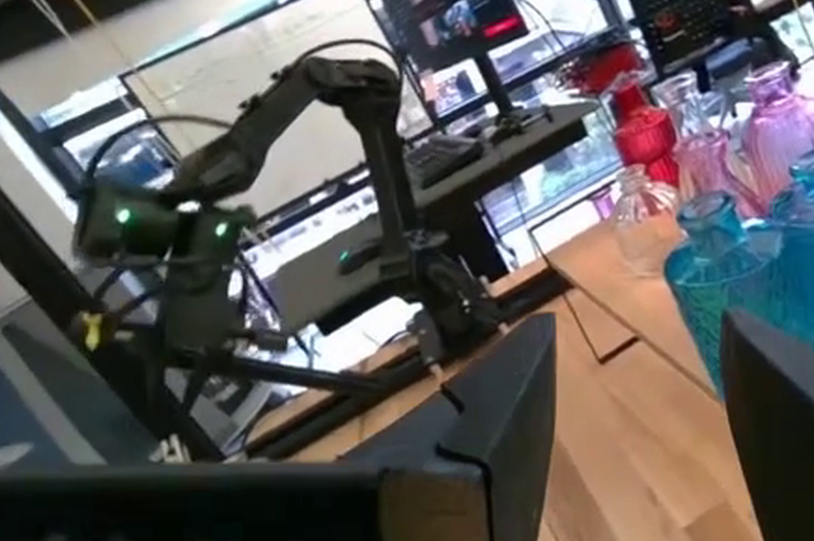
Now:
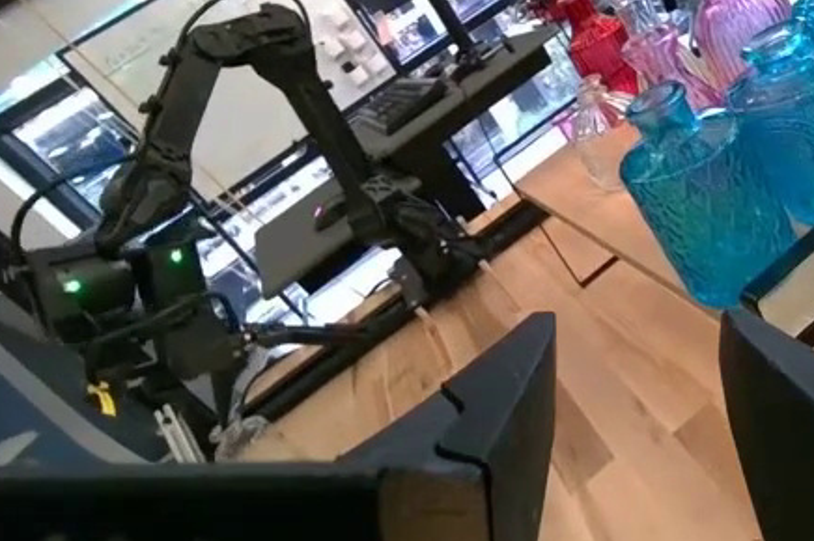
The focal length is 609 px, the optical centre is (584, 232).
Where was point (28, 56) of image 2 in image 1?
[92, 76]
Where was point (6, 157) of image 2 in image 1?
[53, 166]
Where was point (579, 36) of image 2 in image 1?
[626, 124]
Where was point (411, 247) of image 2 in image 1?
[434, 302]
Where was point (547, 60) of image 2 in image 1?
[584, 133]
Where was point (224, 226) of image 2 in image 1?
[245, 253]
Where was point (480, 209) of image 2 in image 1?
[504, 272]
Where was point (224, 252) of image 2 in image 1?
[238, 279]
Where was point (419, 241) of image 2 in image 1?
[442, 297]
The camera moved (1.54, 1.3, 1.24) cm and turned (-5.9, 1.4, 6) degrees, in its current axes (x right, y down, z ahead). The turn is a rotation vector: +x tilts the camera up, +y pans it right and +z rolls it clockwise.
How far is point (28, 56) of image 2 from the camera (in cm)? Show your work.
Match in image 1: (92, 76)
Lens distortion: small
With the camera's turn undone = (92, 76) rotated by (5.9, -1.4, -6) degrees = (35, 60)
Disparity in x = 35 - 28 = 7 px, too small to triangulate
Depth by eye ≈ 270.0 cm
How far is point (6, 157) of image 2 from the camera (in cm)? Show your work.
Match in image 1: (53, 166)
Lens distortion: small
With the camera's turn undone = (53, 166) rotated by (5.9, -1.4, -6) degrees = (12, 159)
Disparity in x = 12 - 6 = 6 px, too small to triangulate
Depth by eye ≈ 274.4 cm
